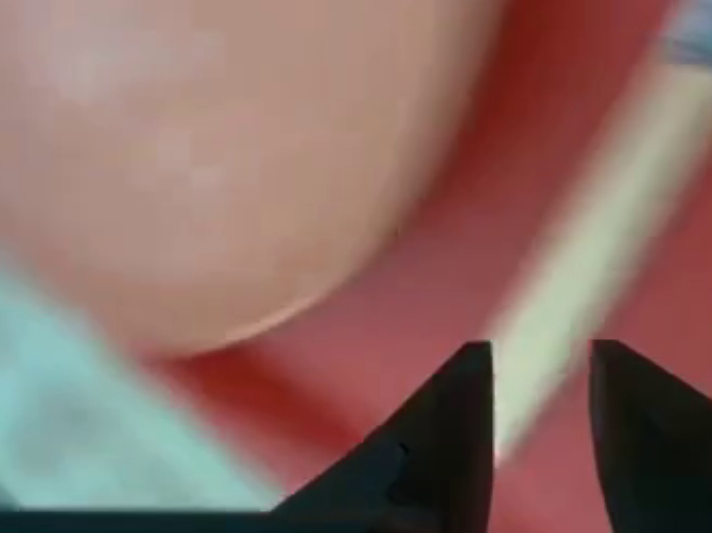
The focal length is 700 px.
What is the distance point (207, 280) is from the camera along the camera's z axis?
0.662ft

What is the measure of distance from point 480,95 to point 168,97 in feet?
0.309

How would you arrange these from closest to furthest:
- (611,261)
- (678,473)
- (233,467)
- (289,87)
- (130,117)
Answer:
1. (678,473)
2. (611,261)
3. (289,87)
4. (130,117)
5. (233,467)

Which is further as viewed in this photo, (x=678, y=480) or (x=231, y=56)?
(x=231, y=56)

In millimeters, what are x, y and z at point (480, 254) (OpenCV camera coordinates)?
(31, -3, 166)

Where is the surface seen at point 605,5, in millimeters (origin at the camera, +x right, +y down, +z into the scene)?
(48, -50, 126)

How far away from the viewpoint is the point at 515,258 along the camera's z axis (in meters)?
0.160

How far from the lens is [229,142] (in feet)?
0.633

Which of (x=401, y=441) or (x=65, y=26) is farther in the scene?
(x=65, y=26)

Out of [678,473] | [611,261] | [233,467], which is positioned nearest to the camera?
[678,473]

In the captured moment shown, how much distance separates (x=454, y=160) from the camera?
160 mm

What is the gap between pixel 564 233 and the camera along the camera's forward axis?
14.6 centimetres

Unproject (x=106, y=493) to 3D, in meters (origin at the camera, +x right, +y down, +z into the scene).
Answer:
(-0.111, 0.103, 0.342)

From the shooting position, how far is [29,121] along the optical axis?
0.236 metres

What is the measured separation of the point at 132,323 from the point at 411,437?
157mm

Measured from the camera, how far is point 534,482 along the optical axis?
183mm

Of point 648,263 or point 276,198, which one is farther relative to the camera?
point 276,198

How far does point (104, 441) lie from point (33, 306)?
65 mm

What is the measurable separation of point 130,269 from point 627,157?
0.498ft

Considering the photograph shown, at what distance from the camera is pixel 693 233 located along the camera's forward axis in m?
0.133

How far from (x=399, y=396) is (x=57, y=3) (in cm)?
15.1

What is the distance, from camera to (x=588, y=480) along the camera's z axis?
0.172 m

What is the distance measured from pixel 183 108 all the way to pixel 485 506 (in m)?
0.150
